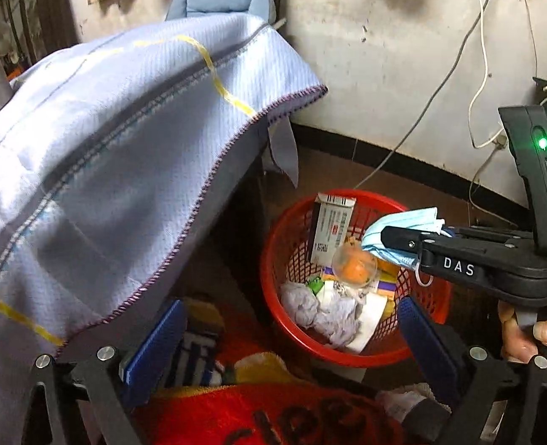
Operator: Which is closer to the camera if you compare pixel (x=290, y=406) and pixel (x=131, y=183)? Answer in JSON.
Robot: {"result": "pixel (x=131, y=183)"}
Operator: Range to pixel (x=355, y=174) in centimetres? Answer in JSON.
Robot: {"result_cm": 109.8}
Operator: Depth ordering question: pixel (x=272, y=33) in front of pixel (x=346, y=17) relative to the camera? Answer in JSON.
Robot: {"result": true}
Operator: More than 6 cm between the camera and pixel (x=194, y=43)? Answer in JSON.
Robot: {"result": true}
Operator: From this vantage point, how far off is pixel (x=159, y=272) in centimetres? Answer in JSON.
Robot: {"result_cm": 11.1}
